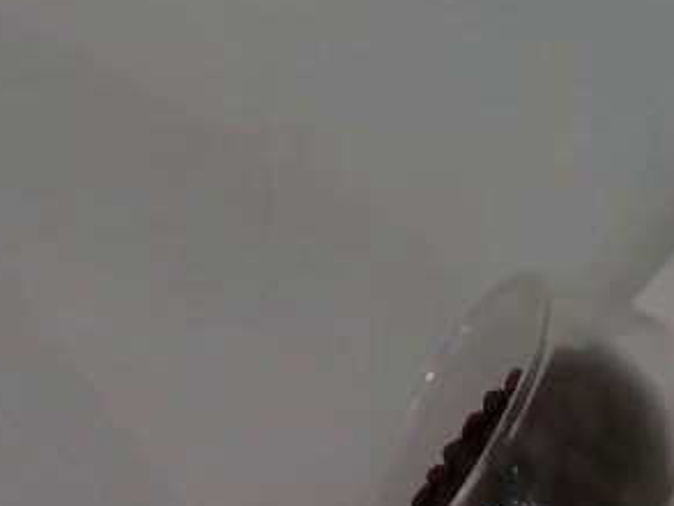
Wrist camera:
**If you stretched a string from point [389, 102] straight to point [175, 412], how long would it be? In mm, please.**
around 146mm

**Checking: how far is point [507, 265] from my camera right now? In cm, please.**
around 49.3cm

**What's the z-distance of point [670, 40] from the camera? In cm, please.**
around 45.6cm

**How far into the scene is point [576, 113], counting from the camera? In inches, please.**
around 18.4in

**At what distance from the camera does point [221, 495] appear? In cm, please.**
around 53.9cm

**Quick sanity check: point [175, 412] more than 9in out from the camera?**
yep

